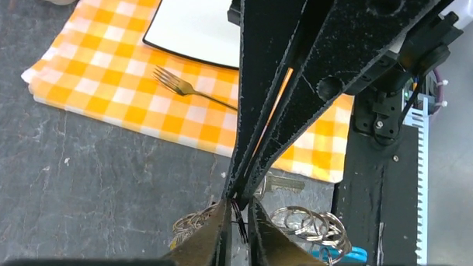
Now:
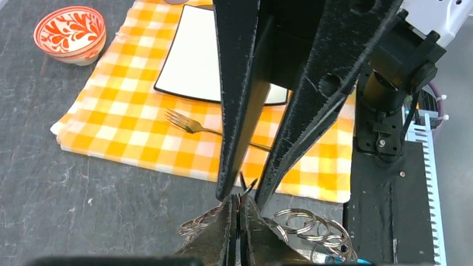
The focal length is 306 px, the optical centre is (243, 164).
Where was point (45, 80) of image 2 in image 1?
[14, 17]
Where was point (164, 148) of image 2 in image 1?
[151, 110]
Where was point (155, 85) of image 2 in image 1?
[144, 38]
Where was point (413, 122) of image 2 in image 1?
[412, 106]
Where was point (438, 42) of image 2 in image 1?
[455, 24]
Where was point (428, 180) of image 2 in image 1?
[419, 166]
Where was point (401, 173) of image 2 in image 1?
[395, 157]
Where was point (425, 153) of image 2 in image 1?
[419, 139]
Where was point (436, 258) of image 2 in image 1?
[418, 244]
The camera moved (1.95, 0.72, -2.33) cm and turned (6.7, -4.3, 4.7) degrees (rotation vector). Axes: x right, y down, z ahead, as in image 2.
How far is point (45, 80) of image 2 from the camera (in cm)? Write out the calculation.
Same point in image 1: (14, 17)
Lens distortion: small
Corrected for the turn = (14, 17) rotated by (-6.7, 4.3, -4.7) degrees = (48, 81)
Disparity in x = 48 - 45 = 3 px, too small to triangulate
Depth ≈ 52.4 cm
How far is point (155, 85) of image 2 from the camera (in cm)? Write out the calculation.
Same point in image 1: (144, 38)
Lens distortion: small
Corrected for the turn = (144, 38) rotated by (-6.7, 4.3, -4.7) degrees = (164, 87)
Disparity in x = 164 - 155 = 9 px, too small to triangulate
Depth ≈ 48.2 cm
